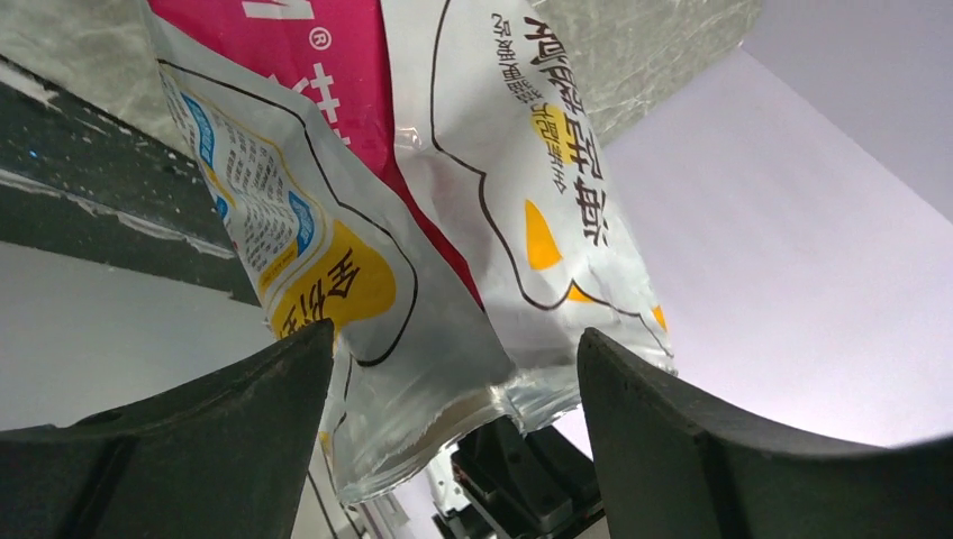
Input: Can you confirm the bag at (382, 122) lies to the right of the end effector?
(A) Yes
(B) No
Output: B
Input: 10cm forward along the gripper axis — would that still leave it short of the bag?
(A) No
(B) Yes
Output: A
